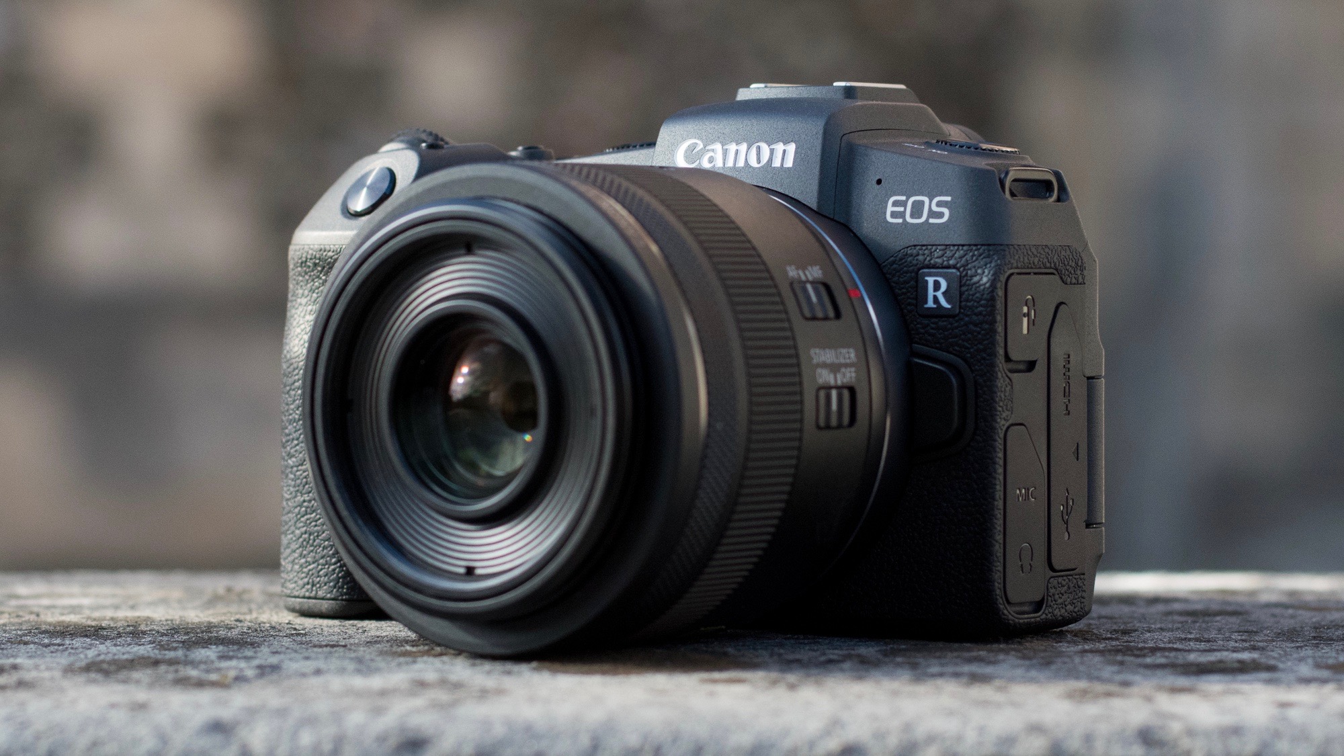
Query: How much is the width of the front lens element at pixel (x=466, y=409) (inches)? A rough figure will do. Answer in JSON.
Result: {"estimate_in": 1}
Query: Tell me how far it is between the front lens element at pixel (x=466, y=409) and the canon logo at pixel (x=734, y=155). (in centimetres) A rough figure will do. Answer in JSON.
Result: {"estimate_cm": 8}
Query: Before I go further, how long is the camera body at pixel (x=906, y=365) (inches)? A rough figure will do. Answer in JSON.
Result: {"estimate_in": 5}
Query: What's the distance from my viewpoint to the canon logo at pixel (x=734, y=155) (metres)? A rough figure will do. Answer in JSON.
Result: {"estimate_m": 0.46}
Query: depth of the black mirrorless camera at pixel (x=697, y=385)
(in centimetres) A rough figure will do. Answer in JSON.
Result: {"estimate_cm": 38}
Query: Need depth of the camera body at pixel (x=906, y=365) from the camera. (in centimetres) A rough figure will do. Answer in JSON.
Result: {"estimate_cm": 44}
